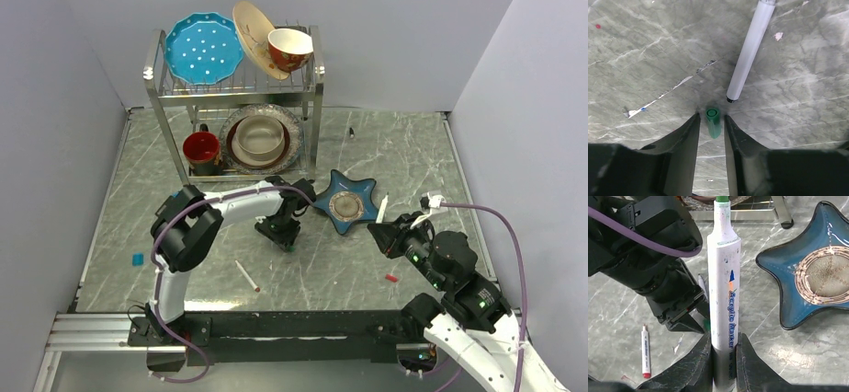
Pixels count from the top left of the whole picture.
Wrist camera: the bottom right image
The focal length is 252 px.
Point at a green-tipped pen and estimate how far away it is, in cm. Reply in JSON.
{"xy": [723, 251], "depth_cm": 9.2}
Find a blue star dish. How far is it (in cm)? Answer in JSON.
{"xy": [780, 261], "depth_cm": 41.6}
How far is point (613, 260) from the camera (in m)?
0.266
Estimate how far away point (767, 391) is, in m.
0.034
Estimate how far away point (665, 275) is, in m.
0.334
